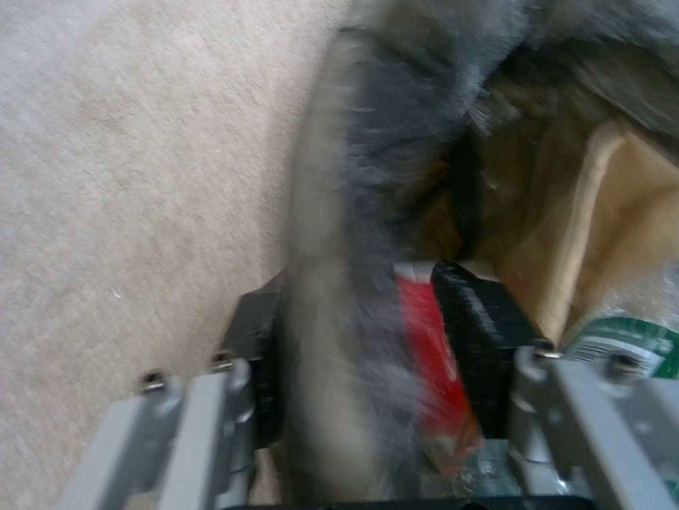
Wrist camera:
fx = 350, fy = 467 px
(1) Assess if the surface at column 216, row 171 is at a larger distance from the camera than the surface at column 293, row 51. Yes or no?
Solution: No
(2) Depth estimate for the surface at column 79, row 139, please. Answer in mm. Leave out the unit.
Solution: 339
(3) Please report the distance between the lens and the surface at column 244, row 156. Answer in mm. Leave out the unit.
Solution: 382
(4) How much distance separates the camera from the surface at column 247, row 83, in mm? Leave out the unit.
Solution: 412
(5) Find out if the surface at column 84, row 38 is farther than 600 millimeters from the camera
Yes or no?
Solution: No
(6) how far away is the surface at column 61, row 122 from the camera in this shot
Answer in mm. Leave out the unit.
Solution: 340
